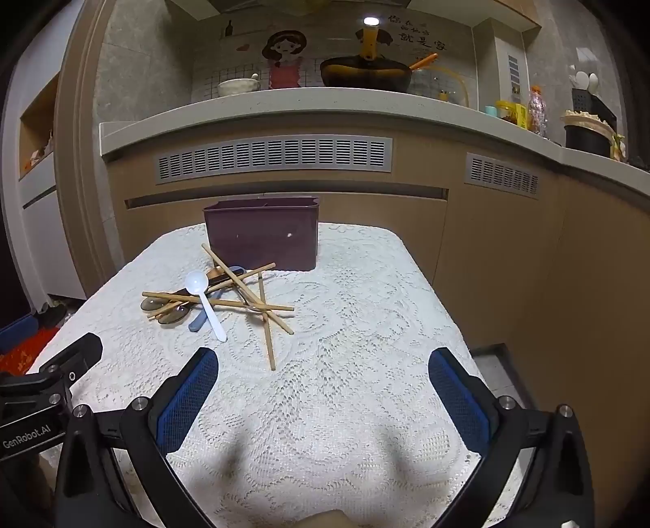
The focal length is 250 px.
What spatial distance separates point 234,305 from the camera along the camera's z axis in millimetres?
295

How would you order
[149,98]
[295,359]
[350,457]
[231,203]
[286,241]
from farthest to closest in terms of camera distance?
[149,98], [231,203], [286,241], [295,359], [350,457]

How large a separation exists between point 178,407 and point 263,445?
121mm

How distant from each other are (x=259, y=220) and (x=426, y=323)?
27.4cm

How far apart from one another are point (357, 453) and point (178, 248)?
522 mm

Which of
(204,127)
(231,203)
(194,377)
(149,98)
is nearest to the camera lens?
(194,377)

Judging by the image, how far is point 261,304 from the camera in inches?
11.67

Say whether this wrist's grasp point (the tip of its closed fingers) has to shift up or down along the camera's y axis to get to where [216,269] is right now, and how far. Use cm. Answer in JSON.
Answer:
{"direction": "up", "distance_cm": 4.7}

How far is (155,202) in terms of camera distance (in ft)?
1.821

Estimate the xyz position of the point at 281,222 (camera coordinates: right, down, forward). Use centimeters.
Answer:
(-6.2, -7.9, 36.2)

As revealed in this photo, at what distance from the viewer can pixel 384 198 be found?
1.790ft

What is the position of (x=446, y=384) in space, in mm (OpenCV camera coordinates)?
(50, 44, 87)

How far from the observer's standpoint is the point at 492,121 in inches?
16.04

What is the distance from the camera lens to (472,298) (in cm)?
67.1

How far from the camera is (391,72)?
0.519 m

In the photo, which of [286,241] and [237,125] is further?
[237,125]

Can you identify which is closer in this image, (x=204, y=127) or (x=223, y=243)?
(x=223, y=243)

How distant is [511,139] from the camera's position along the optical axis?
1.385 feet

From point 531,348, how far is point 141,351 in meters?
1.053

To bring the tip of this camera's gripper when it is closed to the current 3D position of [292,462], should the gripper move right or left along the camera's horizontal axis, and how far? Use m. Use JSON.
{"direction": "left", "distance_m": 0.023}

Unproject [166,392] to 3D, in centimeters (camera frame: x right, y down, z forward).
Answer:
(-5.6, 4.2, 7.0)

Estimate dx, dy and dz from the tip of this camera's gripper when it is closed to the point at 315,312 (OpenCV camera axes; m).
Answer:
(-0.011, 0.009, 0.175)

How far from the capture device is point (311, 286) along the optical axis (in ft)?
1.183

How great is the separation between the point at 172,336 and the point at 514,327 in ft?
3.383

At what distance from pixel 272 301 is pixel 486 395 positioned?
0.286 m

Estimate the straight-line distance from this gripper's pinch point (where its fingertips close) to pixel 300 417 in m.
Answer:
0.096

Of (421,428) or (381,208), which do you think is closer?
(421,428)
